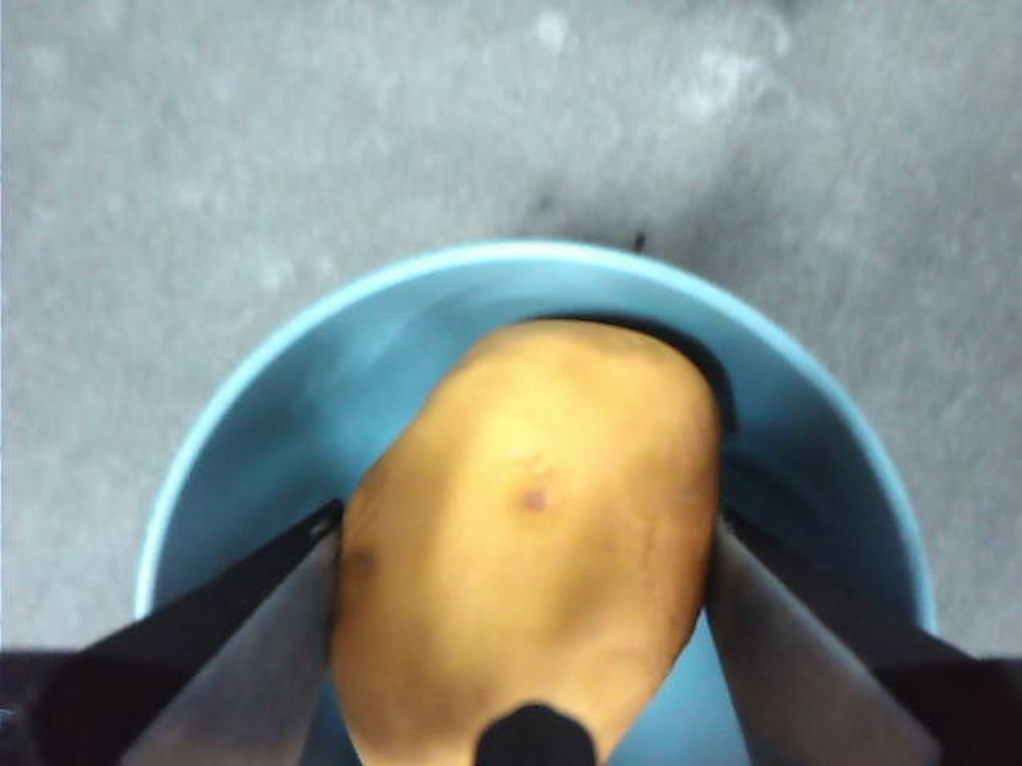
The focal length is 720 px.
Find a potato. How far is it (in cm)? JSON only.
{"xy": [527, 541], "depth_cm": 9.9}
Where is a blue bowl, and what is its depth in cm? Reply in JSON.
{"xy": [285, 439], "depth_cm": 13.2}
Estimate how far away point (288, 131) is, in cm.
17.7
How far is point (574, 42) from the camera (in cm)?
17.4
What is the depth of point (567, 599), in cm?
9.7
